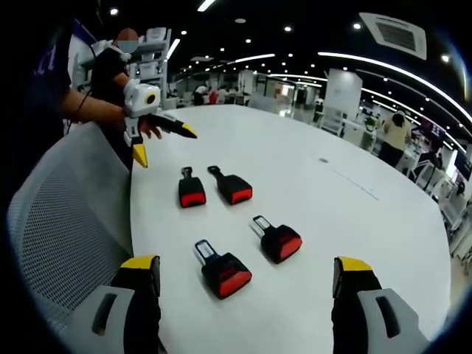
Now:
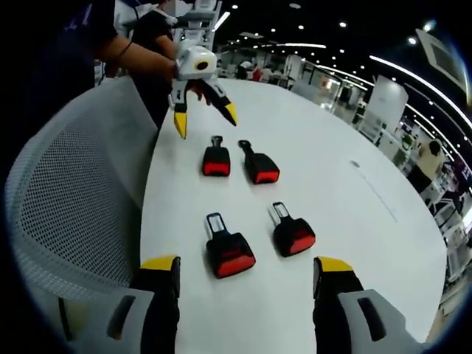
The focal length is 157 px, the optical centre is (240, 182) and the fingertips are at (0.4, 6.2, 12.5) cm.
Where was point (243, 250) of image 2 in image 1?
[237, 267]
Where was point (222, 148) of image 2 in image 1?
[193, 178]
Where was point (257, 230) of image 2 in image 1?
[245, 246]
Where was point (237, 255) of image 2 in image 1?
[233, 273]
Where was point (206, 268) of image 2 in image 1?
[207, 293]
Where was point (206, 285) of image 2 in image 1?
[211, 307]
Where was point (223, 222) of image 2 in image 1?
[211, 247]
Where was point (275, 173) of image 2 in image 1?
[248, 190]
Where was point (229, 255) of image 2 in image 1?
[225, 275]
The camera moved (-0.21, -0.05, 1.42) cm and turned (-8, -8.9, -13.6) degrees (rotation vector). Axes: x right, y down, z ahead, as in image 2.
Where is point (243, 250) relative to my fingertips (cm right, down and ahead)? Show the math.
Match in image 1: (237, 267)
Lens distortion: too large to triangulate
Estimated depth ≈ 16.9 cm
Right of the camera ≈ 0.4 cm
Down from the camera ≈ 7.8 cm
From the fingertips = (right, down, depth) − fingertips = (0.4, 7.8, 16.9) − (0.4, 6.2, 12.5) = (0.0, 1.6, 4.4) cm
Would the fingertips close on that exact spot? no
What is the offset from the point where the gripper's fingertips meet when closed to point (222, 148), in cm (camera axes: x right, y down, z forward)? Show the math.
Match in image 1: (193, 178)
Lens distortion: small
With the camera's turn undone = (193, 178) rotated by (8, 8.9, 13.6) degrees = (223, 148)
Disparity in x = 223 − 222 = 1 px, too small to triangulate
Estimated depth ≈ 31.3 cm
Right of the camera ≈ -3.7 cm
Down from the camera ≈ -6.9 cm
From the fingertips = (right, down, depth) − fingertips = (-3.7, -6.9, 31.3) − (0.4, 6.2, 12.5) = (-4.1, -13.1, 18.8) cm
Would the fingertips close on that exact spot? no
